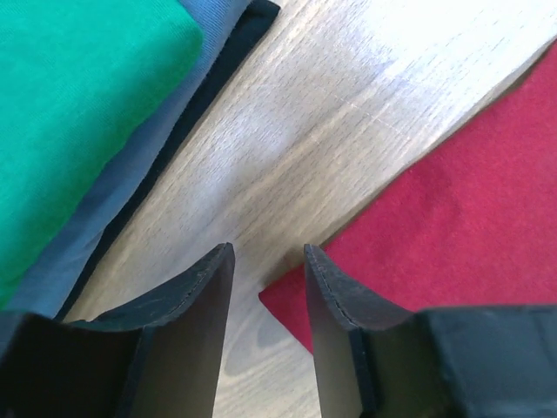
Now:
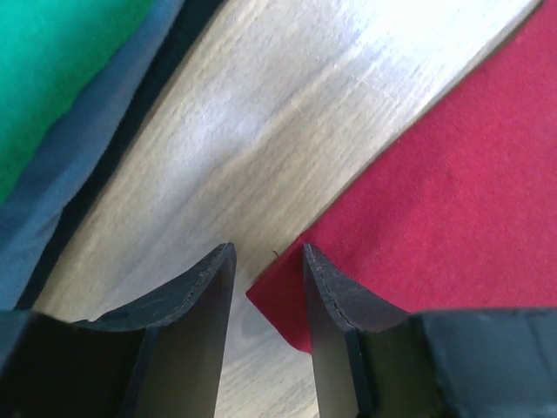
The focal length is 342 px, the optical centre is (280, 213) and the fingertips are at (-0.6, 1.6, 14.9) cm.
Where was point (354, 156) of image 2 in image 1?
[367, 185]
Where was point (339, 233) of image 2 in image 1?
[351, 252]
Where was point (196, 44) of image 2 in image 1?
[228, 83]
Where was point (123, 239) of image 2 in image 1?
[153, 252]
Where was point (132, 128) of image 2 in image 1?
[168, 155]
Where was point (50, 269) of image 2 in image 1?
[89, 276]
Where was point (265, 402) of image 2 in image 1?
[275, 410]
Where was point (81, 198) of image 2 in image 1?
[121, 217]
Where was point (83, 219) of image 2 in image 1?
[119, 234]
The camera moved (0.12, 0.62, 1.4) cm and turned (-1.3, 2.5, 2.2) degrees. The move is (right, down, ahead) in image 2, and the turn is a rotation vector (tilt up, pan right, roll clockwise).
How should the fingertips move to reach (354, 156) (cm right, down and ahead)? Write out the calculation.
Match in image 1: (367, 185)
Lens distortion: small
Without the rotation = (367, 185) rotated by (1.3, -2.5, -2.2) degrees = (350, 174)
Disparity in y = 174 − 156 = 18 px
Pixels from centre = 174 − 213 = -39 px
Depth = (focal length × move down − pixels from centre × move ahead) ÷ disparity = (342 × 0.62 − (-39) × 1.4) ÷ 18 = (212.04 − (-54.6)) ÷ 18 = 266.64 ÷ 18 = 14.8 cm
Right of the camera = (x − centre x) × depth ÷ focal length = (354 − 280) × 14.8 ÷ 342 = 3.2 cm
Down from the camera = (y − centre y) × depth ÷ focal length = (156 − 213) × 14.8 ÷ 342 = -2.5 cm
Offset = (right, down, depth) − fingertips = (3.2, -2.5, 14.8) − (-0.6, 1.6, 14.9) = (3.8, -4.1, -0.1) cm
Would the fingertips close on that exact spot? no
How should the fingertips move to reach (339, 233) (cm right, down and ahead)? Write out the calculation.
Match in image 1: (351, 252)
Lens distortion: small
Without the rotation = (351, 252) rotated by (1.3, -2.5, -2.2) degrees = (337, 241)
Disparity in y = 241 − 233 = 8 px, too small to triangulate
Depth by eye ≈ 14.9 cm
Right of the camera = (x − centre x) × depth ÷ focal length = (339 − 280) × 14.9 ÷ 342 = 2.6 cm
Down from the camera = (y − centre y) × depth ÷ focal length = (233 − 213) × 14.9 ÷ 342 = 0.9 cm
Offset = (right, down, depth) − fingertips = (2.6, 0.9, 14.9) − (-0.6, 1.6, 14.9) = (3.2, -0.7, 0.0) cm
Would the fingertips close on that exact spot? maybe
